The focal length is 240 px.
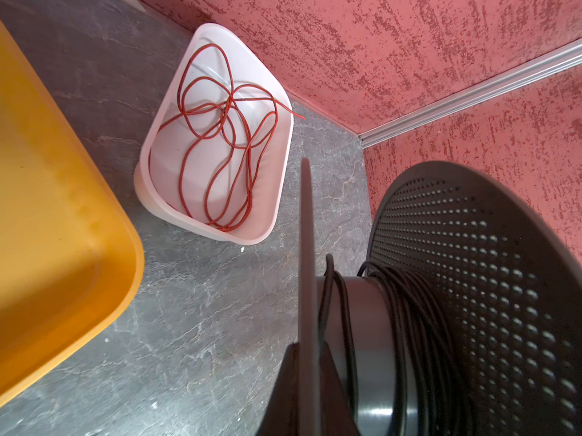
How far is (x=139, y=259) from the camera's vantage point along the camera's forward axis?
0.211 metres

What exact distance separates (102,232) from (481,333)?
274 mm

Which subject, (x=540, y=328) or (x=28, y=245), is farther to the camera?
(x=28, y=245)

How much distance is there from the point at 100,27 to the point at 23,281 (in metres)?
0.248

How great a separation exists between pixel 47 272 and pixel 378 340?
0.871ft

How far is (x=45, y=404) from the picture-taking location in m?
0.208

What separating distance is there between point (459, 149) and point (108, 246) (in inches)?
28.74

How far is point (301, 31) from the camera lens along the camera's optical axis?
0.383 metres

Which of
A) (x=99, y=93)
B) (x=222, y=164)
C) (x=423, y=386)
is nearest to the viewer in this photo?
(x=423, y=386)

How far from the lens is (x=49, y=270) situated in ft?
0.716

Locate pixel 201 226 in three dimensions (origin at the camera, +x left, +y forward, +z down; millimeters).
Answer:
(90, 254, 8)

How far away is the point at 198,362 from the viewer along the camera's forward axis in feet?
0.971

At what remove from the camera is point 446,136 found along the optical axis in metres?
0.625

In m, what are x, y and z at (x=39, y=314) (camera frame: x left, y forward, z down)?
(0.196, 0.206, 0.071)

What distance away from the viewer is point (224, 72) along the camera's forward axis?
0.350 metres

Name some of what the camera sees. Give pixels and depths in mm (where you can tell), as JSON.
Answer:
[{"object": "yellow tray", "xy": [35, 189], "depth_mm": 220}, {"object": "red wire", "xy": [224, 113]}, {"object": "white tray", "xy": [281, 177], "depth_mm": 349}]

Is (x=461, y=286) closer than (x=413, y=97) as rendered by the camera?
Yes

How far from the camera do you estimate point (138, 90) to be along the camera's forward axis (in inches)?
11.53
